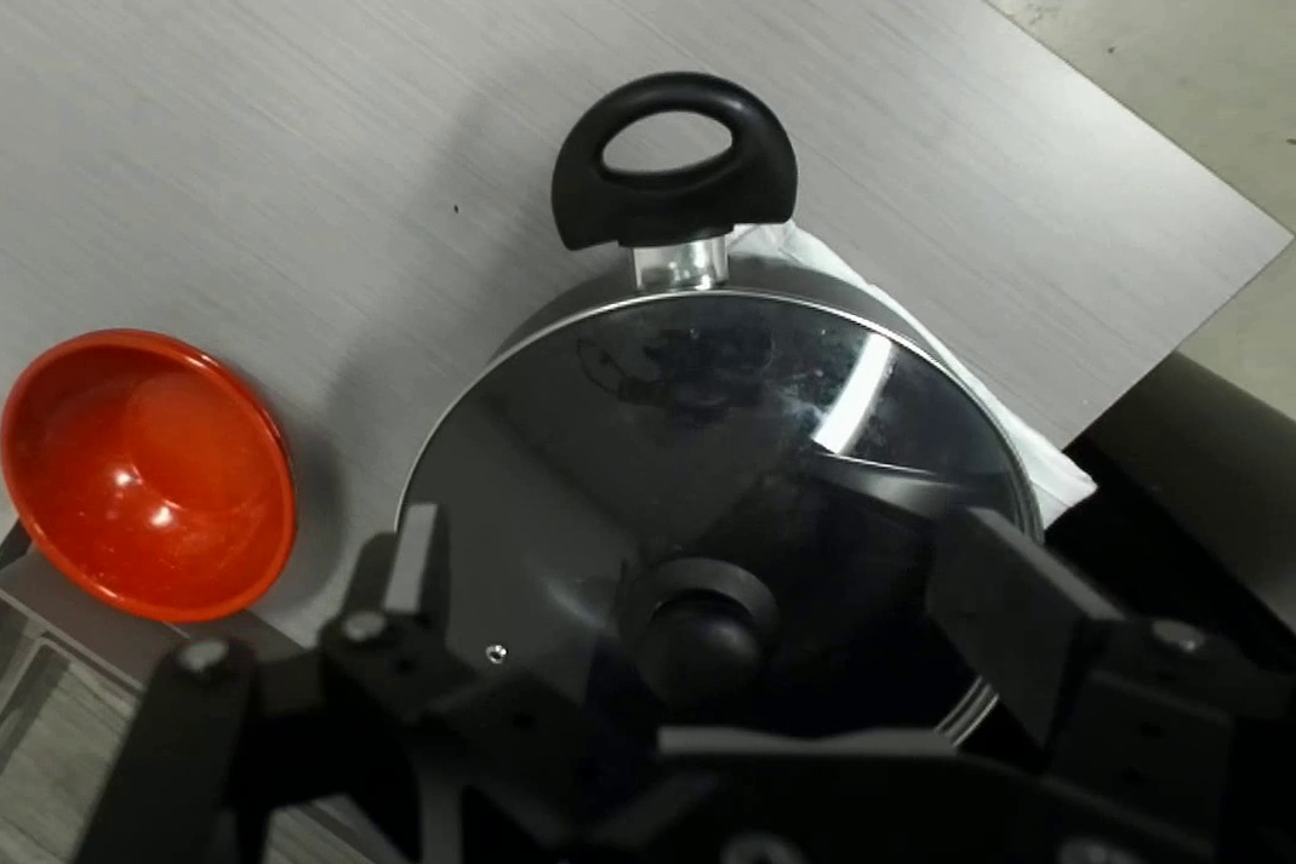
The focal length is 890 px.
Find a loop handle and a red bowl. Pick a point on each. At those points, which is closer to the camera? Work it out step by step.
Loop handle: pixel (671, 209), depth ~ 30.2 cm
Red bowl: pixel (149, 473), depth ~ 50.9 cm
Compare the depths: 30.2 < 50.9
Closer: loop handle
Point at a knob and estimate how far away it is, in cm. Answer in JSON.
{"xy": [702, 629], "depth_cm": 30.5}
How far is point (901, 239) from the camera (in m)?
0.407
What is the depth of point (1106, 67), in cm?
122.9
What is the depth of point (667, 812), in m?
0.078
